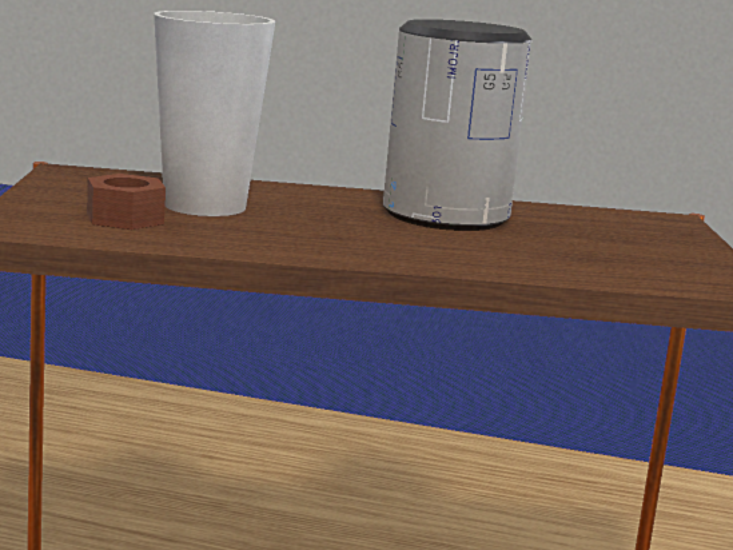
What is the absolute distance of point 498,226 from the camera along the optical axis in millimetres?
742

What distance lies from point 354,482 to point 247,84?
20.58 inches

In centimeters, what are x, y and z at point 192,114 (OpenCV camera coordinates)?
(-9.3, -8.7, 68.9)

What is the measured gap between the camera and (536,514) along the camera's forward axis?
1102 mm

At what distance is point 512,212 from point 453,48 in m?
0.127

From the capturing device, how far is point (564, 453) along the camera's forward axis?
1233mm

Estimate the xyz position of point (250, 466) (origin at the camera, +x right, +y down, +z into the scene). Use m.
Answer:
(-0.103, 0.170, 1.138)

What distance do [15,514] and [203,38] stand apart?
0.501 m

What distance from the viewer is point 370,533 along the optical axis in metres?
1.040

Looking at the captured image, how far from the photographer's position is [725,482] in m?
1.204

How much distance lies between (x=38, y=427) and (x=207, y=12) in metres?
0.308

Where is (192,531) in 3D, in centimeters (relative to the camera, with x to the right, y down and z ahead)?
(-13.7, 20.3, 101.2)

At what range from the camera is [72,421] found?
1.195 metres

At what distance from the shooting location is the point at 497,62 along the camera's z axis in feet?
2.292

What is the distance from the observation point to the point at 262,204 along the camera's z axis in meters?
0.746

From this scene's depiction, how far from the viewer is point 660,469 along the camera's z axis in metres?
0.861
